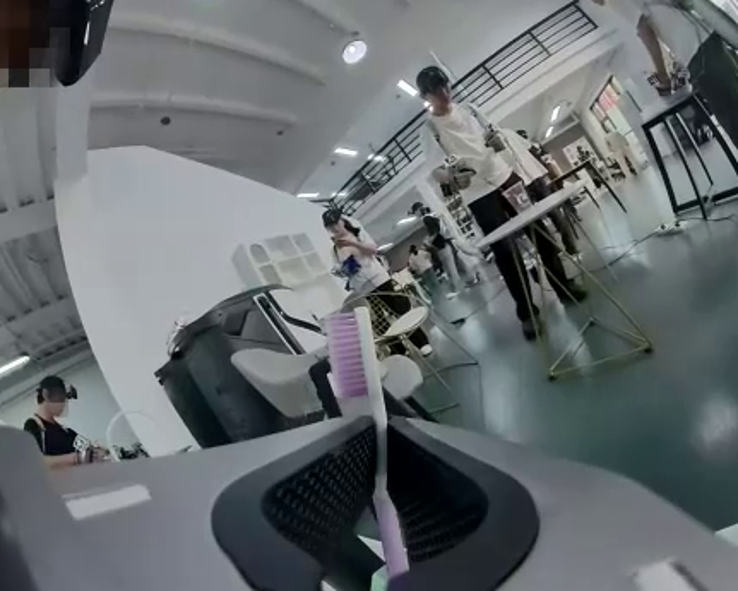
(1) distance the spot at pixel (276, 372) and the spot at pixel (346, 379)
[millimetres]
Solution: roughly 718mm
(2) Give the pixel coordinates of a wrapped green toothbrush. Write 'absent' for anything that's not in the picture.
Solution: absent
